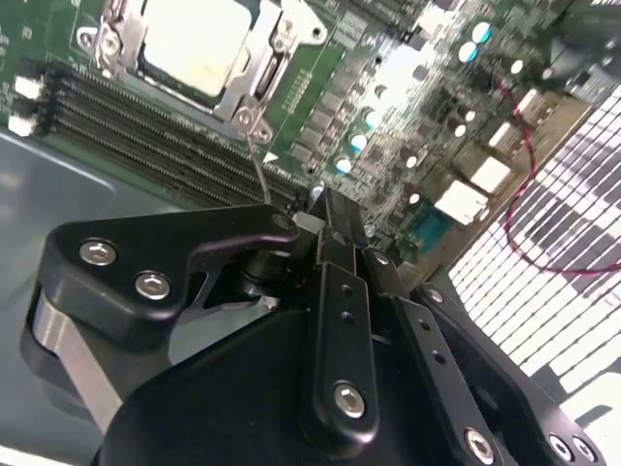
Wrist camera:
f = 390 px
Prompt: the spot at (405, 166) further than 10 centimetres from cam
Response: yes

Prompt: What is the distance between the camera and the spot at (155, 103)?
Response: approximately 19.7 centimetres

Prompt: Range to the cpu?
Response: approximately 17.8 centimetres

